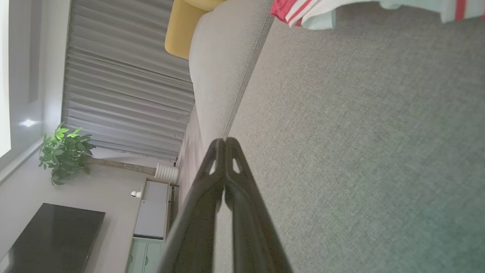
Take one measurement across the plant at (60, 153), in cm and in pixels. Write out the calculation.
True size ≈ 68.8 cm
Edges: (40, 162), (89, 142)
Size in pixels = √((89 − 40)² + (162 − 142)²) = 53 px
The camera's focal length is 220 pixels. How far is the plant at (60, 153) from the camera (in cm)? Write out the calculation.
Depth = focal length × true size / size in pixels = 220 × 68.8 / 53 = 285.6 cm
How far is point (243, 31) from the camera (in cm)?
56.7
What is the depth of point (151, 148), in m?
4.09
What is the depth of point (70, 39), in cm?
321.6
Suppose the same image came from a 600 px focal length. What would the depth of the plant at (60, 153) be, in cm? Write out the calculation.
Depth = focal length × true size / size in pixels = 600 × 68.8 / 53 = 778.9 cm
